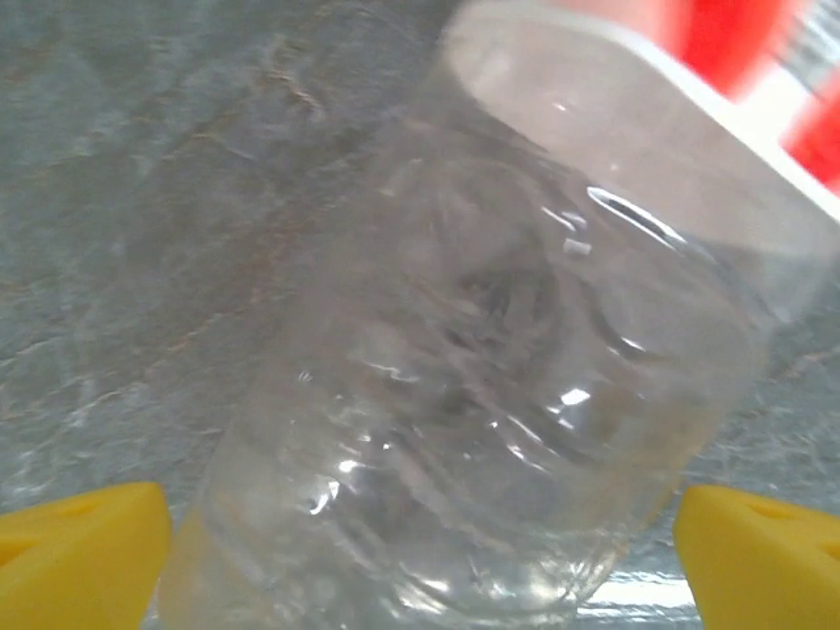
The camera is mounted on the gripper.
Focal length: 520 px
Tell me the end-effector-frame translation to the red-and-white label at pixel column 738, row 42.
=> 6.7 centimetres to the right; 7.7 centimetres up; 5.4 centimetres forward.
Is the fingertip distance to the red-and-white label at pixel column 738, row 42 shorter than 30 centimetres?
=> Yes.
